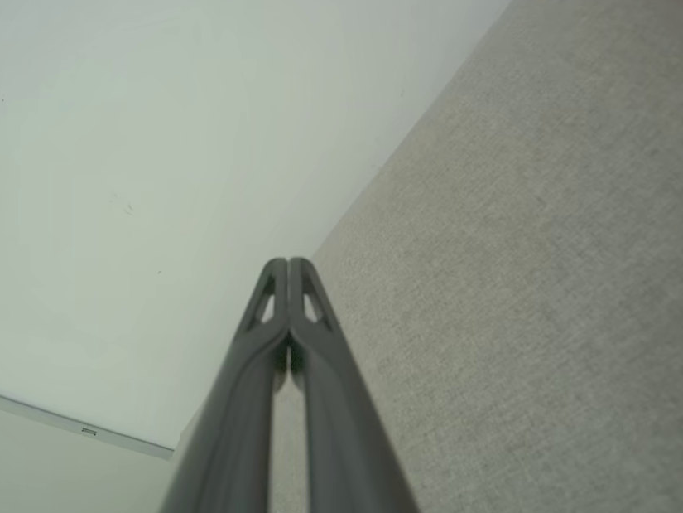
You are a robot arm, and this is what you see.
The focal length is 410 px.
As far as I can tell, the point at (174, 255) is 70.9 cm from the camera.
The point at (36, 257) sits 69.1 cm from the camera.
The distance from the camera to the point at (384, 78) is 56.1 cm.
